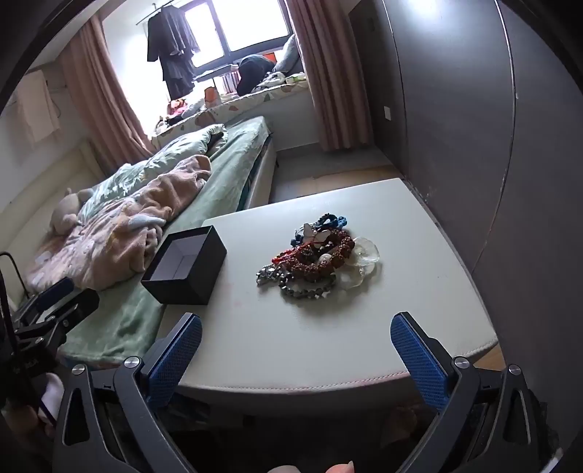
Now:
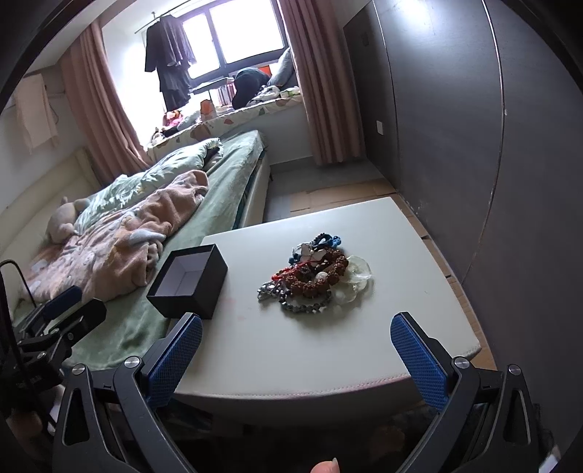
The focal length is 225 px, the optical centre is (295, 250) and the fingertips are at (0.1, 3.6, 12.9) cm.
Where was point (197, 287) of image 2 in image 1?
[191, 270]
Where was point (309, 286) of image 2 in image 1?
[311, 269]
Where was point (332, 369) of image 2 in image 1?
[335, 362]
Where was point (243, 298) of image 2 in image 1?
[241, 282]
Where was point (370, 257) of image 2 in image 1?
[378, 239]
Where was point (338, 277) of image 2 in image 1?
[343, 260]
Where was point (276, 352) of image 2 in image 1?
[274, 341]
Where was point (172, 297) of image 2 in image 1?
[166, 281]
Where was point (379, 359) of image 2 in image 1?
[383, 353]
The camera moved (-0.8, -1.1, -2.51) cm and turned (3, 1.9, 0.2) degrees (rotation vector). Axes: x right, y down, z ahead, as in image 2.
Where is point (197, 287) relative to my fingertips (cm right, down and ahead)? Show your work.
In image 1: (191, 270)
Lens distortion: small
With the camera's turn undone = (191, 270) rotated by (-3, -1.9, -0.2) degrees = (181, 283)
Disparity in x = 181 − 197 = -16 px
Pixels from centre = 181 − 295 = -114 px
Depth = (focal length × move right − pixels from centre × move ahead) / disparity = (225 × (-0.8) − (-114) × (-2.51)) / (-16) = (-180 − 286.14) / (-16) = -466.14 / (-16) = 29.1 cm
Right of the camera ≈ -13.7 cm
Down from the camera ≈ 5.2 cm
Offset = (right, down, depth) − fingertips = (-13.7, 5.2, 29.1) − (0.1, 3.6, 12.9) = (-13.8, 1.6, 16.2) cm
Would the fingertips close on that exact spot? no
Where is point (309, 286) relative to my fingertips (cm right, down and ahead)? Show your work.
In image 1: (311, 269)
Lens distortion: small
With the camera's turn undone = (311, 269) rotated by (-3, -1.9, -0.2) degrees = (304, 281)
Disparity in x = 304 − 309 = -5 px, too small to triangulate
Estimated depth ≈ 29.2 cm
Right of the camera = (x − centre x) × depth / focal length = (309 − 295) × 29.2 / 225 = 1.8 cm
Down from the camera = (y − centre y) × depth / focal length = (286 − 250) × 29.2 / 225 = 4.7 cm
Offset = (right, down, depth) − fingertips = (1.8, 4.7, 29.2) − (0.1, 3.6, 12.9) = (1.7, 1.1, 16.3) cm
Would the fingertips close on that exact spot? no
